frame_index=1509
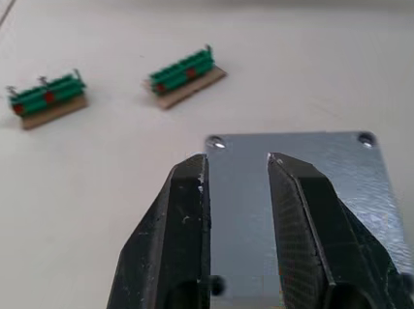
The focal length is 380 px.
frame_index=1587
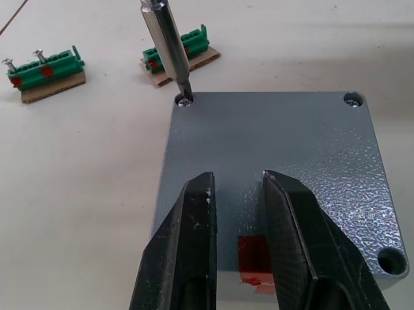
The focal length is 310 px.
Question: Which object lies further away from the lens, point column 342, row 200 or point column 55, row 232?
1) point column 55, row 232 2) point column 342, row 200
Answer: 1

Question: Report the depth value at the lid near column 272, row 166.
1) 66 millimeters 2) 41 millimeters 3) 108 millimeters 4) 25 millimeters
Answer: 3

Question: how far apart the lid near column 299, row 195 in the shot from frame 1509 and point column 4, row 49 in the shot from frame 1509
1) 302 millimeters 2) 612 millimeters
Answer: 1

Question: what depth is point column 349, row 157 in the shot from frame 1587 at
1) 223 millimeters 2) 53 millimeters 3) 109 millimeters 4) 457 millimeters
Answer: 3

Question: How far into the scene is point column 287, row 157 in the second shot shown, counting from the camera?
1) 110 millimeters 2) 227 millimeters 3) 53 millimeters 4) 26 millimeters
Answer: 1

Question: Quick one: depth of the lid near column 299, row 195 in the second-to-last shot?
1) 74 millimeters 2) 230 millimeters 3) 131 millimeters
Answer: 1

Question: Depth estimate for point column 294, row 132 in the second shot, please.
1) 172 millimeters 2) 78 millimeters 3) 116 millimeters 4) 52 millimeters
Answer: 3

